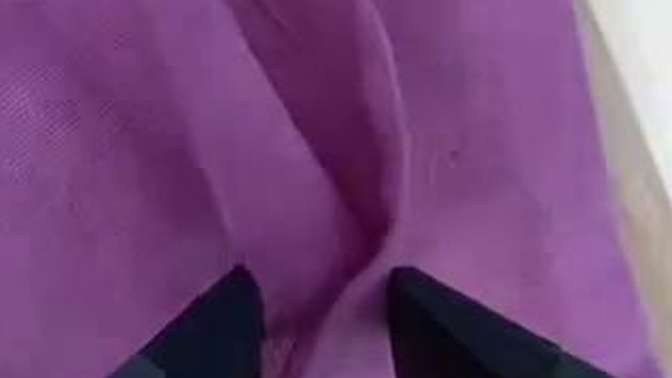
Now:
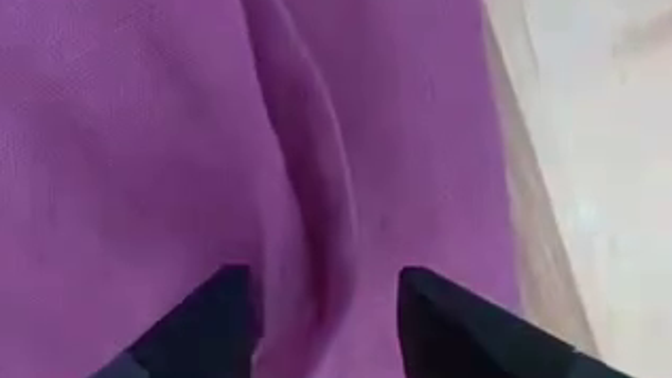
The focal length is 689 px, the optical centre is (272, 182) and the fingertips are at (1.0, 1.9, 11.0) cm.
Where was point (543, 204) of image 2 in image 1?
[633, 131]
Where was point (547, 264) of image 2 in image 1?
[640, 193]
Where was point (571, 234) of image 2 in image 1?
[665, 159]
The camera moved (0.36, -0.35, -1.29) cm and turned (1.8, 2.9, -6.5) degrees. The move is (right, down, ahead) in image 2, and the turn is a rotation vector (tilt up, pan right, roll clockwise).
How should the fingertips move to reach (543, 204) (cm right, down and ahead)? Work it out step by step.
Same point in image 1: (633, 131)
Lens distortion: small
With the camera's turn undone = (633, 131) rotated by (-1.8, -2.9, 6.5) degrees = (592, 192)
Disparity in x = 592 - 543 = 49 px
Pixels from centre = 592 - 272 = 320 px
Depth = (focal length * move right - pixels from centre * move ahead) / disparity = (689 * 0.36 - 320 * (-1.29)) / 49 = (248.04 - (-412.8)) / 49 = 660.84 / 49 = 13.5 cm
Right of the camera = (x - centre x) * depth / focal length = (543 - 272) * 13.5 / 689 = 5.3 cm
Down from the camera = (y - centre y) * depth / focal length = (204 - 182) * 13.5 / 689 = 0.4 cm
From the fingertips = (right, down, depth) - fingertips = (5.3, 0.4, 13.5) - (1.0, 1.9, 11.0) = (4.3, -1.5, 2.5) cm
Is that point where the fingertips would close? no
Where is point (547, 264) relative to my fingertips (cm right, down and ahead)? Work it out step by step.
Same point in image 1: (640, 193)
Lens distortion: small
With the camera's turn undone = (640, 193) rotated by (-1.8, -2.9, 6.5) degrees = (592, 253)
Disparity in x = 592 - 547 = 45 px
Pixels from centre = 592 - 272 = 320 px
Depth = (focal length * move right - pixels from centre * move ahead) / disparity = (689 * 0.36 - 320 * (-1.29)) / 45 = (248.04 - (-412.8)) / 45 = 660.84 / 45 = 14.7 cm
Right of the camera = (x - centre x) * depth / focal length = (547 - 272) * 14.7 / 689 = 5.9 cm
Down from the camera = (y - centre y) * depth / focal length = (264 - 182) * 14.7 / 689 = 1.7 cm
From the fingertips = (right, down, depth) - fingertips = (5.9, 1.7, 14.7) - (1.0, 1.9, 11.0) = (4.9, -0.2, 3.7) cm
Is that point where the fingertips would close? no
